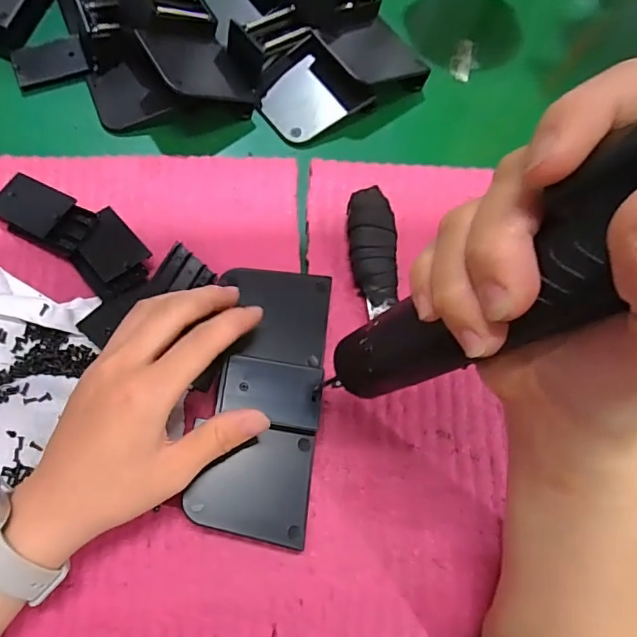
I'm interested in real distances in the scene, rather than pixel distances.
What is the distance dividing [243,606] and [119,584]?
0.235ft

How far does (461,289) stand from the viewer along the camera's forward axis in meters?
0.172

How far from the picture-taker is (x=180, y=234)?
34.4 cm

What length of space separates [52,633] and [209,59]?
392 mm

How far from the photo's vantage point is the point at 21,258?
319mm

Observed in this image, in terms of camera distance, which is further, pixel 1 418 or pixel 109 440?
pixel 1 418

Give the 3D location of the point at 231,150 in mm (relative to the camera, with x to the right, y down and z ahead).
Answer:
(-69, -121, 391)

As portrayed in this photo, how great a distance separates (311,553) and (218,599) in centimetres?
5.9

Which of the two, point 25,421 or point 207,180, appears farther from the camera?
point 207,180

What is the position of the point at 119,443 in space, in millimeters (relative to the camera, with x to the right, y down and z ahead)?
(-93, 58, 217)

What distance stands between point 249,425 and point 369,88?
27.5 cm

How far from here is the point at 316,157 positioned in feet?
1.296

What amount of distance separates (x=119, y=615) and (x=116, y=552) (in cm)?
3.4

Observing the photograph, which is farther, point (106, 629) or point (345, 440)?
point (345, 440)

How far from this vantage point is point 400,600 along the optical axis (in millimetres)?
279

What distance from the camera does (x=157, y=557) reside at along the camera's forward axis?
10.28 inches

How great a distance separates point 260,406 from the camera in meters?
0.281

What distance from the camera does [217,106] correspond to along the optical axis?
398 mm

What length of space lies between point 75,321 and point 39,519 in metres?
0.129

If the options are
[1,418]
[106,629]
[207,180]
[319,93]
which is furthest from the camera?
[319,93]

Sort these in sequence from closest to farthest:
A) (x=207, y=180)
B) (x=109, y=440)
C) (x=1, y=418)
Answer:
(x=109, y=440) → (x=1, y=418) → (x=207, y=180)

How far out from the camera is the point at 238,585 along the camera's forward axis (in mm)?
264

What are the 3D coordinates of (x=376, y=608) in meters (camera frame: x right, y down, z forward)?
(0.032, 0.165, 0.275)
